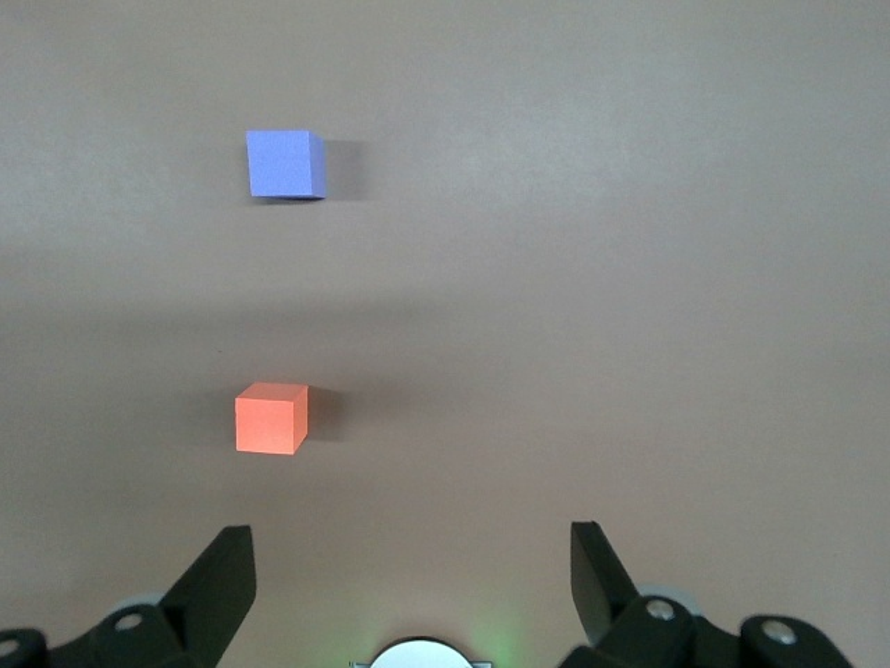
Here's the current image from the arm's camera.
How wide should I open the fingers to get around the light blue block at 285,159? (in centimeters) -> roughly 7.2 cm
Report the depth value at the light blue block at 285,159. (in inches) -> roughly 20.1 in
